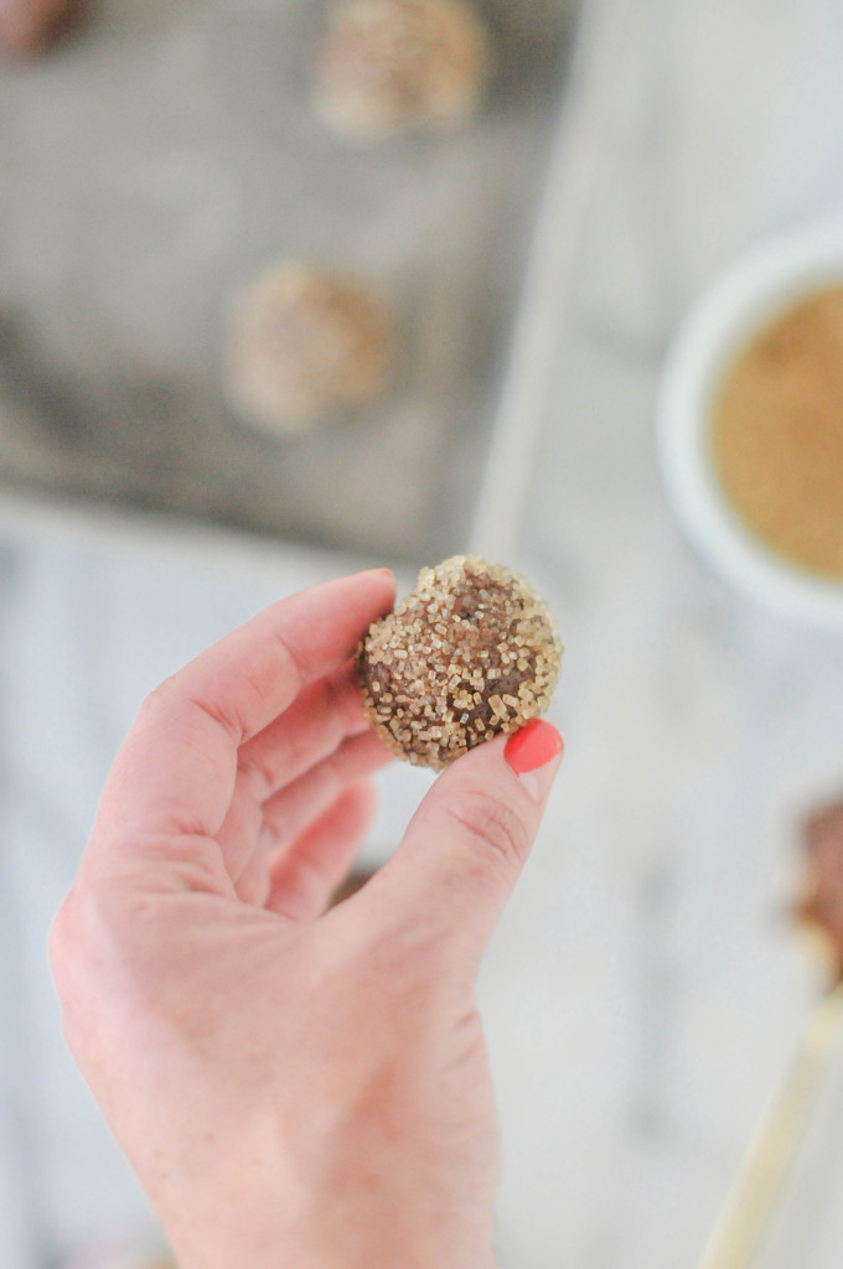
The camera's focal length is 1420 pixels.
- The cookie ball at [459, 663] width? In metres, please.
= 0.030
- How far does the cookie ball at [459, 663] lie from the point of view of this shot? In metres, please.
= 0.202
